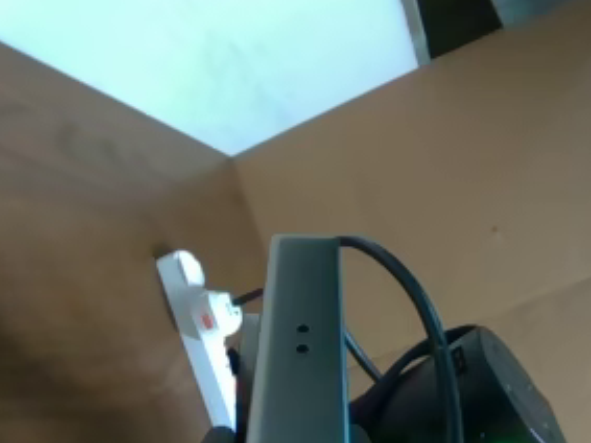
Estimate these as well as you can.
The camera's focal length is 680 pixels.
If you stretched a string from the point at (491,404) straight to the point at (389,113), how long would it be? Measure in meters. 0.923 meters.
Quick one: depth of the point at (153,310)? Measure in meters. 0.701 meters.
What's the distance from my viewpoint to the point at (587,406)? Measure in meters. 1.000 meters.
The point at (389,113) is how far from the camera? Measure in meters. 1.135 meters.
How long would a straight line from the point at (587,406) to the point at (153,310) be? Measure in meters. 0.675 meters.
